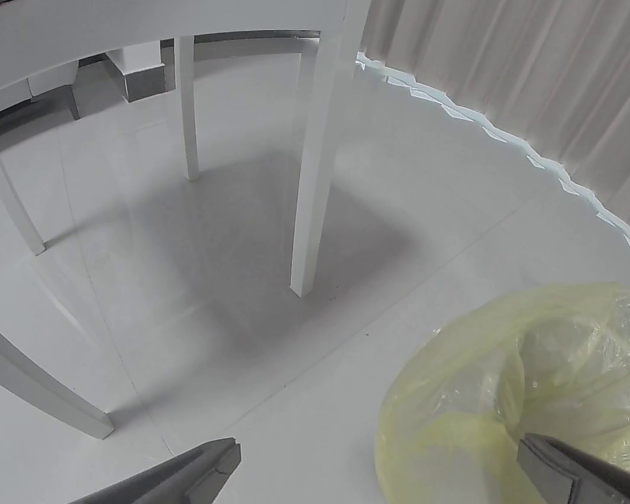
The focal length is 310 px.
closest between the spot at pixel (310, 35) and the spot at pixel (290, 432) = the spot at pixel (290, 432)
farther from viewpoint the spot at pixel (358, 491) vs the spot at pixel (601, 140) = the spot at pixel (601, 140)
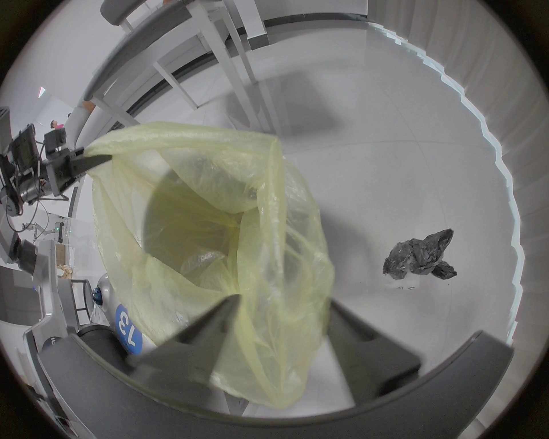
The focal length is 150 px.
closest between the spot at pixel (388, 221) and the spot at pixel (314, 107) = the spot at pixel (388, 221)
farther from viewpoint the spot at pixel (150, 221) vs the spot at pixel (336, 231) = the spot at pixel (336, 231)
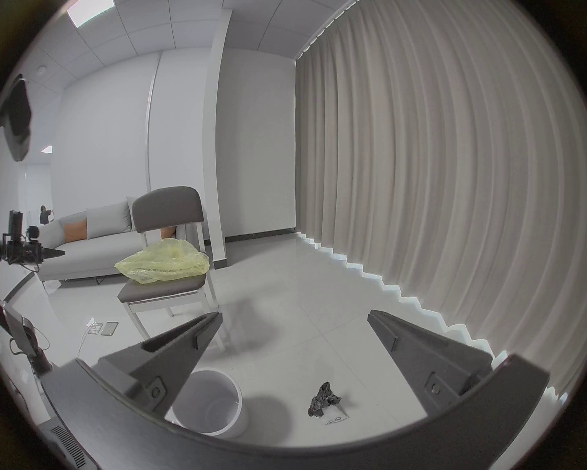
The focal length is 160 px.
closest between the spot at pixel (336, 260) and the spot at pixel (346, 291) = the spot at pixel (346, 291)
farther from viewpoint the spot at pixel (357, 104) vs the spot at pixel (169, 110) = the spot at pixel (169, 110)
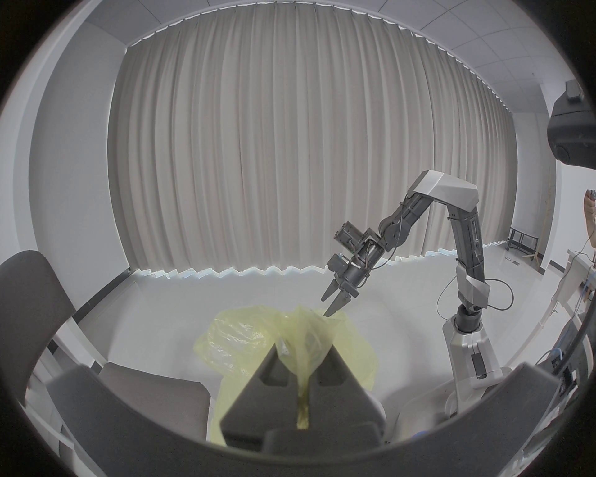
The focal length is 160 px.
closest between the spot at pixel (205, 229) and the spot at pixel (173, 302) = the spot at pixel (173, 302)
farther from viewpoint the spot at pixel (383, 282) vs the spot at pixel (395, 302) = the spot at pixel (383, 282)
